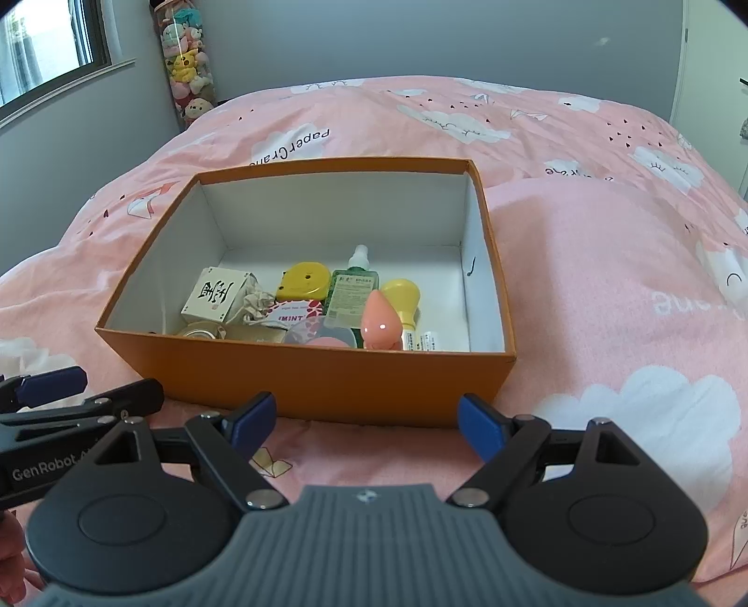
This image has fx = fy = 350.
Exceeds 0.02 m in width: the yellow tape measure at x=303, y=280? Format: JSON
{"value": true}
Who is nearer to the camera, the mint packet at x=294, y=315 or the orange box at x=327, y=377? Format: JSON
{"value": "orange box"}
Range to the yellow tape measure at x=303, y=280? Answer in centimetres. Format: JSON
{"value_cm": 34.2}
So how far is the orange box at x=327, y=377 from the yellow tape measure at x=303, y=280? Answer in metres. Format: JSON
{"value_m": 0.158}
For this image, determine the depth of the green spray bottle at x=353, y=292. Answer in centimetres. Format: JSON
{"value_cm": 31.8}
